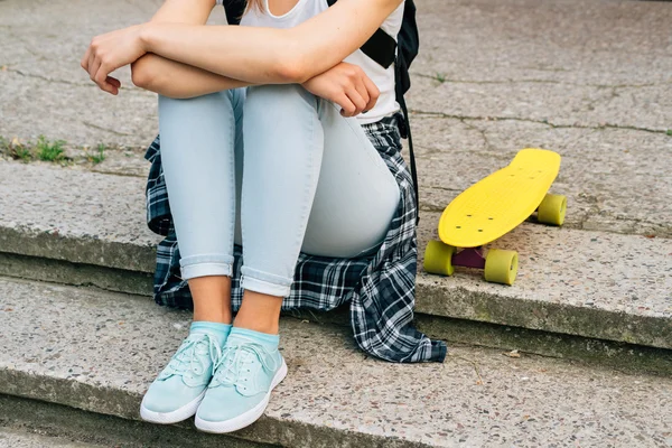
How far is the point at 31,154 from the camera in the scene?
107 inches

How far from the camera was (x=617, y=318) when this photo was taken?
5.79ft

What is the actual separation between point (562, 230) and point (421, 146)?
0.78 meters

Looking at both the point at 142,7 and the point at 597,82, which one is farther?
the point at 142,7

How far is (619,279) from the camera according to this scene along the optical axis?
189 cm

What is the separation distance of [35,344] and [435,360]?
87 cm

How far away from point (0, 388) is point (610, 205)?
158 cm

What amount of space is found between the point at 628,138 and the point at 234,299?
1590 mm

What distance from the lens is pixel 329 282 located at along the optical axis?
6.10 feet

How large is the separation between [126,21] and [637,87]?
2.51 metres

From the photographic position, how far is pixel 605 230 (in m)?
2.18

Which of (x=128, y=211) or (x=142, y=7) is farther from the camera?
(x=142, y=7)

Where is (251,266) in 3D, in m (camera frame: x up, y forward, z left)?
(-0.08, 1.62, 0.16)

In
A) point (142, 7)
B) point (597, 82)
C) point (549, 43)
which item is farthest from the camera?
point (142, 7)

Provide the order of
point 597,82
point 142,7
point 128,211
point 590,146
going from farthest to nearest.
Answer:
point 142,7, point 597,82, point 590,146, point 128,211

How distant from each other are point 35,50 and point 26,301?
2088 mm

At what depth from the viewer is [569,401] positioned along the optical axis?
5.52 ft

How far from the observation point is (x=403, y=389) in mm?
1705

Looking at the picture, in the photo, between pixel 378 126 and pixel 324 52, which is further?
pixel 378 126

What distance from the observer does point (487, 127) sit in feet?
9.79

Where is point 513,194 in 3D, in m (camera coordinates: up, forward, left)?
(0.07, 2.06, -0.43)

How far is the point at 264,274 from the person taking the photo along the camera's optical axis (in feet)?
5.29

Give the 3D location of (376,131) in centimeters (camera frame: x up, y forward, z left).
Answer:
(21, 196, -9)
